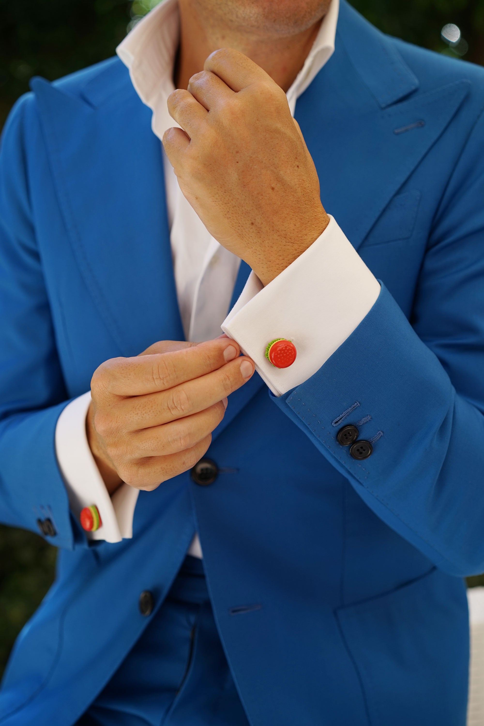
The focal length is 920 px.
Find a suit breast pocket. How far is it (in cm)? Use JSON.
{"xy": [395, 220], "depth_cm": 70.8}
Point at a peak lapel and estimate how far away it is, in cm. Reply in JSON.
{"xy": [112, 203], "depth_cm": 76.8}
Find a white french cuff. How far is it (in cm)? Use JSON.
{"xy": [304, 309], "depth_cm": 59.2}
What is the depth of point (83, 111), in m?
0.803
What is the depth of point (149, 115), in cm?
79.9
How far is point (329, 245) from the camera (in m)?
0.581
